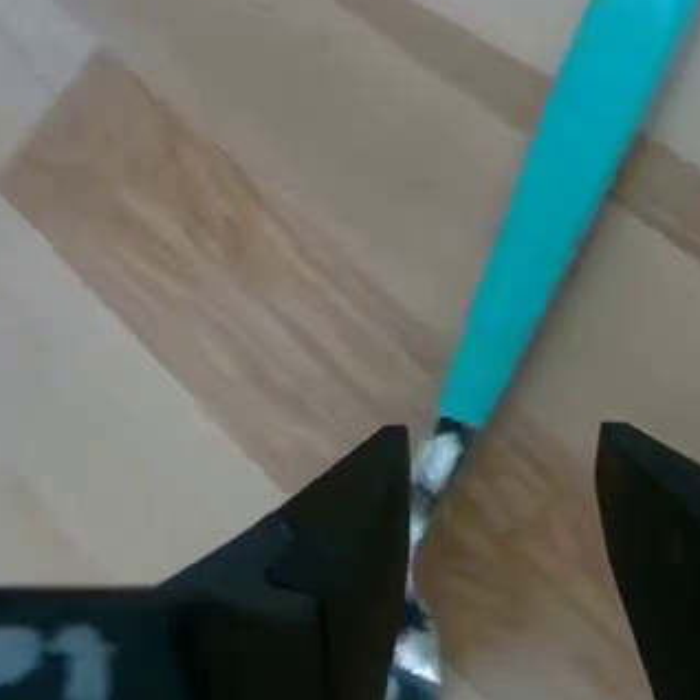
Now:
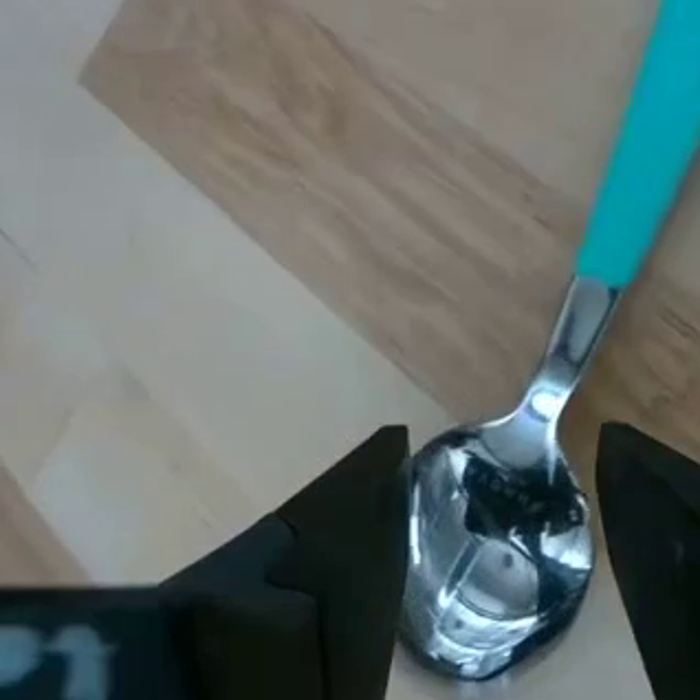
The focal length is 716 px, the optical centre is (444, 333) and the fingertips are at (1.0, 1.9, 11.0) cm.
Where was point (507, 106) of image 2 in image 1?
[391, 246]
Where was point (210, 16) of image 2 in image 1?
[125, 137]
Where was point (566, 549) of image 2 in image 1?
[419, 663]
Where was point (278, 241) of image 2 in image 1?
[173, 356]
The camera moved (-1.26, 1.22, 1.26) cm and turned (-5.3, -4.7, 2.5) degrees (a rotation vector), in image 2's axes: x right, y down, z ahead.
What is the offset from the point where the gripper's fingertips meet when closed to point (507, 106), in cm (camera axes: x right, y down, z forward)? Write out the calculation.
In image 1: (391, 246)
Lens distortion: small
With the camera's turn undone = (391, 246) rotated by (5.3, 4.7, -2.5) degrees = (444, 179)
Parallax in y = 179 - 106 = 73 px
Pixels from centre = 179 - 333 = -154 px
Depth = (focal length * move down - pixels from centre * move ahead) / parallax = (716 * 1.22 - (-154) * 1.26) / 73 = (873.52 - (-194.04)) / 73 = 1067.56 / 73 = 14.6 cm
Right of the camera = (x - centre x) * depth / focal length = (507 - 444) * 14.6 / 716 = 1.3 cm
Down from the camera = (y - centre y) * depth / focal length = (106 - 333) * 14.6 / 716 = -4.6 cm
Offset = (right, down, depth) - fingertips = (1.3, -4.6, 14.6) - (1.0, 1.9, 11.0) = (0.3, -6.5, 3.6) cm
Between the fingers? no
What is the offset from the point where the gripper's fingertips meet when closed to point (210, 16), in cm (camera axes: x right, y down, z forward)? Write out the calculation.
In image 1: (125, 137)
Lens distortion: small
With the camera's turn undone = (125, 137) rotated by (5.3, 4.7, -2.5) degrees = (176, 85)
Parallax in y = 85 - 16 = 69 px
Pixels from centre = 85 - 333 = -248 px
Depth = (focal length * move down - pixels from centre * move ahead) / parallax = (716 * 1.22 - (-248) * 1.26) / 69 = (873.52 - (-312.48)) / 69 = 1186 / 69 = 17.2 cm
Right of the camera = (x - centre x) * depth / focal length = (210 - 444) * 17.2 / 716 = -5.6 cm
Down from the camera = (y - centre y) * depth / focal length = (16 - 333) * 17.2 / 716 = -7.6 cm
Offset = (right, down, depth) - fingertips = (-5.6, -7.6, 17.2) - (1.0, 1.9, 11.0) = (-6.6, -9.5, 6.2) cm
Between the fingers? no
